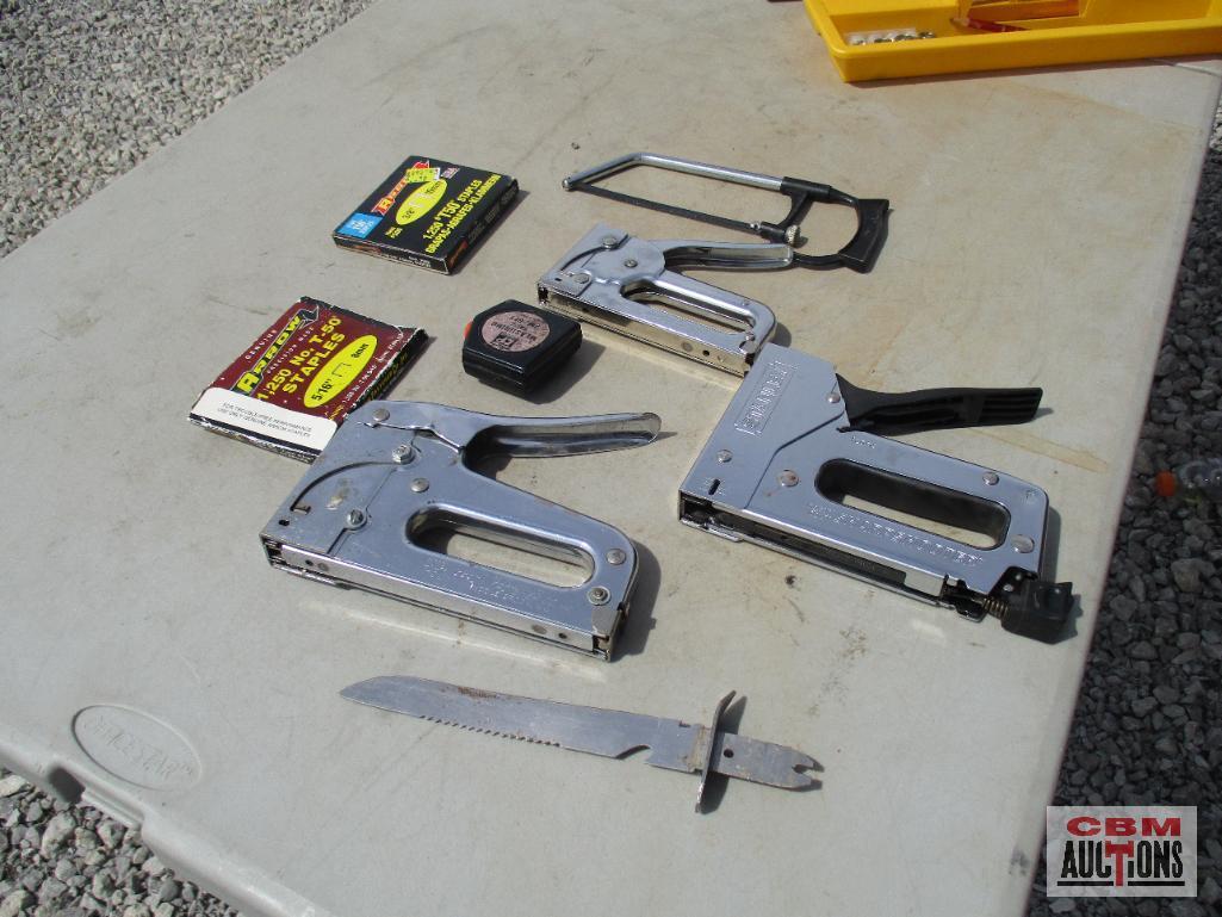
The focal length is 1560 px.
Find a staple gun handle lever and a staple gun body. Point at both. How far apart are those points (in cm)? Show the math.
Staple gun handle lever: at (936, 408), depth: about 76.7 cm
Staple gun body: at (448, 496), depth: about 72.1 cm
Gap in the image plane: about 23.9 cm
Depth gap = 76.7 - 72.1 = 4.6 cm
Straight-line distance = sqrt(gap in the image plane^2 + depth gap^2) = sqrt(23.9^2 + 4.6^2) = 24.3 cm
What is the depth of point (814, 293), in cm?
85.3
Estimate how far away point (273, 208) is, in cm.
91.0
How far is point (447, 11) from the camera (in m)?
1.08
